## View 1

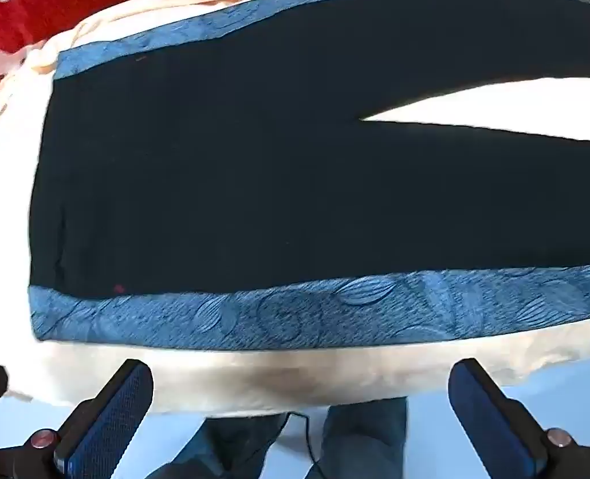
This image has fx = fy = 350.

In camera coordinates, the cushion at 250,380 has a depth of 28.0 centimeters.
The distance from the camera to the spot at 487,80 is 26.3 centimeters.
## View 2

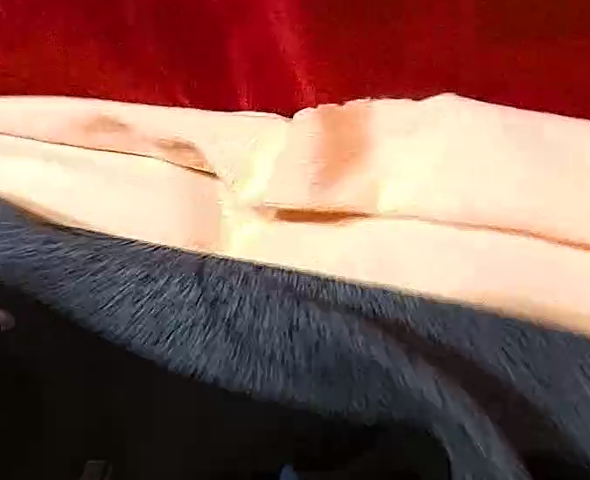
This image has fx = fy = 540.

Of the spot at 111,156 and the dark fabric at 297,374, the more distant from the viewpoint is the spot at 111,156.
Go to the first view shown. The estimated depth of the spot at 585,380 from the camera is 69.7 centimeters.
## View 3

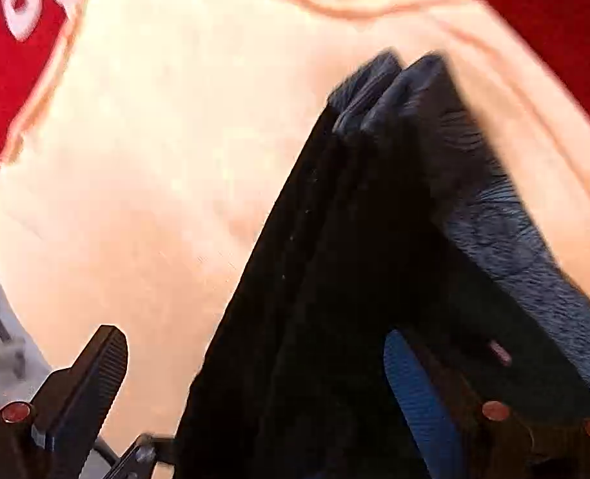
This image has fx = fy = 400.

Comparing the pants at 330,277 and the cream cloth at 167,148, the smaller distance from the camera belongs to the pants.
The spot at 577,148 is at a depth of 17.8 centimeters.
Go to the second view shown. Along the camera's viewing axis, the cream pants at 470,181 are 18.3 centimeters out.
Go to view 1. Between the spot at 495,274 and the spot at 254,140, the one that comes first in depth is the spot at 495,274.
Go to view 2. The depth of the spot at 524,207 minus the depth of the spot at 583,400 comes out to 3.7 centimeters.
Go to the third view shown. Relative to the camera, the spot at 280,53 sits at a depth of 21.7 centimeters.
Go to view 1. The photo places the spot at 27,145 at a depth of 36.0 centimeters.
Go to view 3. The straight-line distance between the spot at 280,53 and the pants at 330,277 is 14.3 centimeters.
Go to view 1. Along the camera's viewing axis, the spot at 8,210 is 34.8 centimeters out.
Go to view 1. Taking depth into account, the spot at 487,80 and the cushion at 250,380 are 34.1 centimeters apart.
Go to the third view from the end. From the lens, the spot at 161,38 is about 35.0 centimeters away.
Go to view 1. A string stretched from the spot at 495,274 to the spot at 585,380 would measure 90.4 centimeters.
